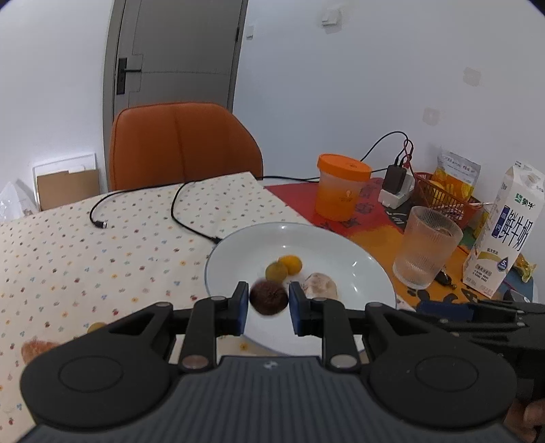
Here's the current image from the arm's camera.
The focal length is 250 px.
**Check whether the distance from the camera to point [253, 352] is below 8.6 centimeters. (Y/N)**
N

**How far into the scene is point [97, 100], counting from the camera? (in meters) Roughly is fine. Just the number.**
1.13

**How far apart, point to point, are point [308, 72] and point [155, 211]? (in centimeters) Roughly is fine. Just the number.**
100

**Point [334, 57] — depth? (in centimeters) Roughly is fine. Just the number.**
87

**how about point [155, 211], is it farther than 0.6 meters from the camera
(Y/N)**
N

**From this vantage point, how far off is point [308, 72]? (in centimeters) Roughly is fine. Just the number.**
102

